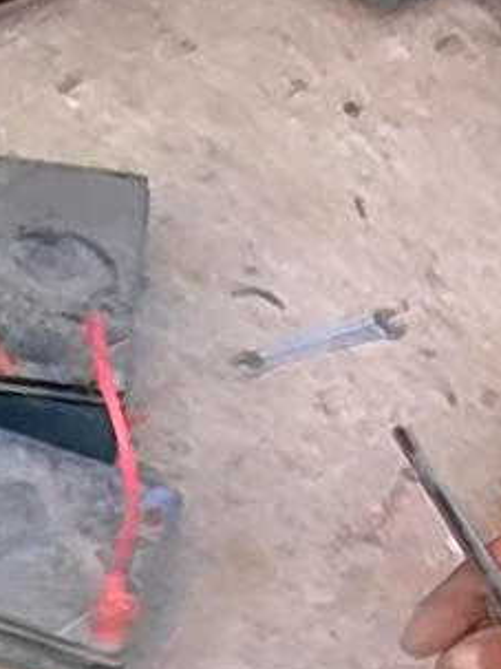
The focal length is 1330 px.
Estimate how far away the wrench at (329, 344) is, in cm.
86.6
